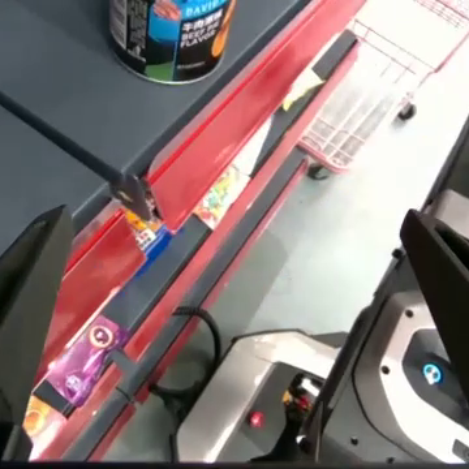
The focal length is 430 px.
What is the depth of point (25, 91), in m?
0.219
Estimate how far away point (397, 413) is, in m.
0.332
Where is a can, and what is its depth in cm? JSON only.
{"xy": [170, 33], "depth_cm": 21.6}
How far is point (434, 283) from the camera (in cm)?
11.3
